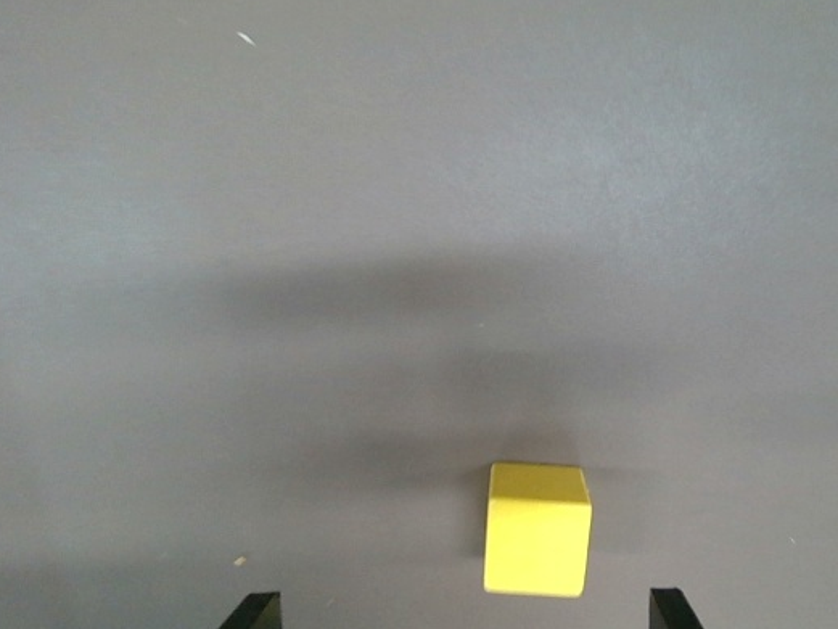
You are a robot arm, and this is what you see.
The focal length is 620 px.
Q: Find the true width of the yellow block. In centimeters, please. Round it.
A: 5cm
